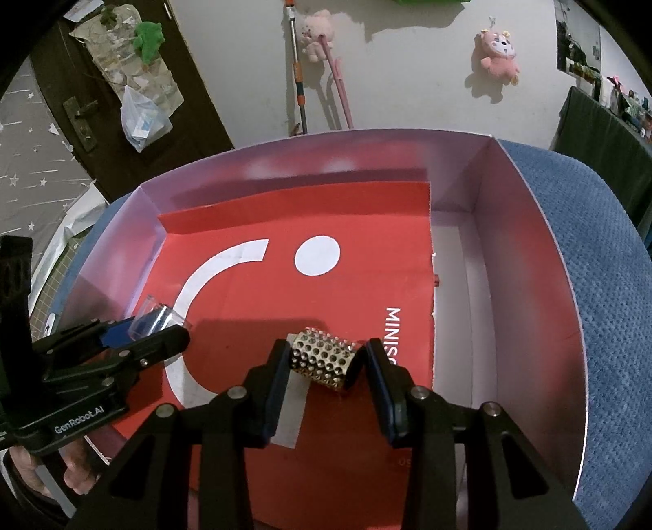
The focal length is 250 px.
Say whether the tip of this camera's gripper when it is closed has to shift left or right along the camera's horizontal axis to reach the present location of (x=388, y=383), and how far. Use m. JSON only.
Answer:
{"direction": "right", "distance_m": 0.021}

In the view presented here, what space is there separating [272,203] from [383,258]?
94mm

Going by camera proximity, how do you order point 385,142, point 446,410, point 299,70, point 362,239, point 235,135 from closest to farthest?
point 446,410
point 385,142
point 362,239
point 299,70
point 235,135

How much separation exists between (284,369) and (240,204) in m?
0.14

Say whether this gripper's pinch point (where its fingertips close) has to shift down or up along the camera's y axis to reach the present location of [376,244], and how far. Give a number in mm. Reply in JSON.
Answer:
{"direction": "up", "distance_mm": 61}

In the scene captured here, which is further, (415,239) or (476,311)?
(415,239)

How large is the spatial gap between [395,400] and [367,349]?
0.112 feet

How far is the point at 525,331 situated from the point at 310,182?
161mm

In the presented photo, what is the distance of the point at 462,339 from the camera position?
0.389 ft

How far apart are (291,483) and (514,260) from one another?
6.15 inches

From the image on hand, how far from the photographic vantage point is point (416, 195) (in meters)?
0.15

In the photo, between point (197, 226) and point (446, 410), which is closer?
point (446, 410)

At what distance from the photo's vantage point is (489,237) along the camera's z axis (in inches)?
5.02

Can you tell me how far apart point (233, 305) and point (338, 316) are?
75 millimetres

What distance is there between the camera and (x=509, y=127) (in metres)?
0.77

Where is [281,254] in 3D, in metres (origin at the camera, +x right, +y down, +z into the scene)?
(-0.032, -0.020, 0.177)

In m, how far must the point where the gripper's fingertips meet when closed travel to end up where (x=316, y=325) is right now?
0.02

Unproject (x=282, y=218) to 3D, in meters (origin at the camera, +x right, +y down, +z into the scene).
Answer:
(-0.035, -0.051, 0.190)

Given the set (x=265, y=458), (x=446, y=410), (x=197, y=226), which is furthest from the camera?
(x=197, y=226)

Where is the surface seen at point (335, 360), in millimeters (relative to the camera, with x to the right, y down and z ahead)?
(4, 33, 104)

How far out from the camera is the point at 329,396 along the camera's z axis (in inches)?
4.62

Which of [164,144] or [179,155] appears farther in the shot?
[179,155]

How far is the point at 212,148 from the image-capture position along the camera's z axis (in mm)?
1128

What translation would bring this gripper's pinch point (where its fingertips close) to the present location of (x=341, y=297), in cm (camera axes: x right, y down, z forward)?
(0.8, -2.8, 1.8)

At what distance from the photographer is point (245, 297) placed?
6.53 inches

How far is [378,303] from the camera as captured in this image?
13.8cm

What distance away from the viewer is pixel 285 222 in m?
0.19
